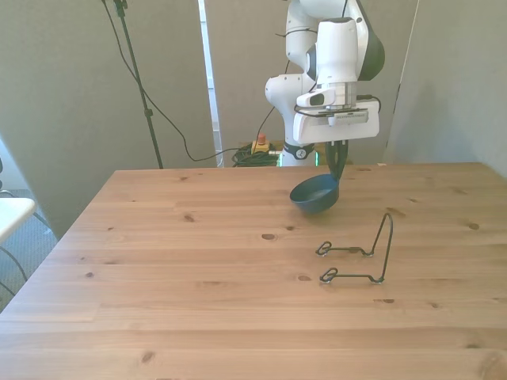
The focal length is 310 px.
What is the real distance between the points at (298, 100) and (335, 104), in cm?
8.4
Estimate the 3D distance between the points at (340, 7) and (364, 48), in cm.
16.1
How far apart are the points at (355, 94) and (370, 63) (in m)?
0.111
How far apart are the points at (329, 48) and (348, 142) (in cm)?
20.8
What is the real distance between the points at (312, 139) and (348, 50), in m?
0.192
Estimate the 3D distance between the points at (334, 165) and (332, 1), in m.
0.419
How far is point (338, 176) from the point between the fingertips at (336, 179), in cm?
1.5
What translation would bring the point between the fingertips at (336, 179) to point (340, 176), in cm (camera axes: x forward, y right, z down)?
-1.3, 0.6, -0.7
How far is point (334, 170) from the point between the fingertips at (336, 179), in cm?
2.9
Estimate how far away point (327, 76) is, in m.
0.656
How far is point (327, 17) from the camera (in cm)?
82.3
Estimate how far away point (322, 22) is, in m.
0.648
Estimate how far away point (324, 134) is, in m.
0.698
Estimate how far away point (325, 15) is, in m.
0.821
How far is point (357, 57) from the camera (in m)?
0.648
